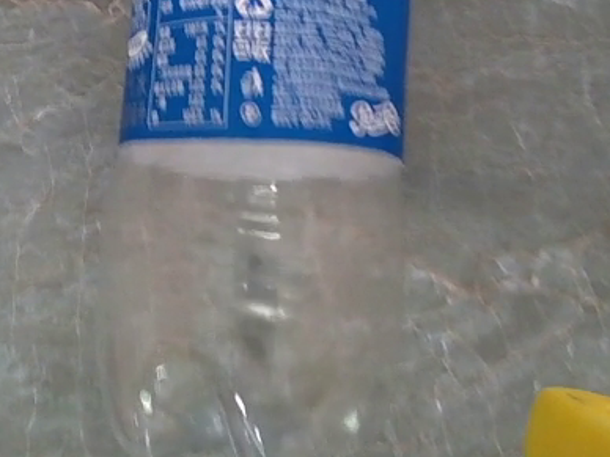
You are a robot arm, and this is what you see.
### side-to-side offset of the blue label from fingertips
In cm, please. Return JSON. Positive means right.
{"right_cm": 1.0}

### side-to-side offset of the blue-labelled bottle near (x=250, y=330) from fingertips
In cm, please. Return JSON. Count right as positive.
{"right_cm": 0.8}

### How far is the blue label beyond where the jaws currently end, along the gripper axis? In cm, please. Return JSON.
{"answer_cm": 5.4}

### How far up or down in the gripper frame must the TCP shift to be aligned with the blue label? In cm, please. Return JSON. Positive means up.
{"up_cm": 4.9}

### How much distance separates the camera from the blue-labelled bottle? In cm, please. Return JSON.
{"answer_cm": 16.7}

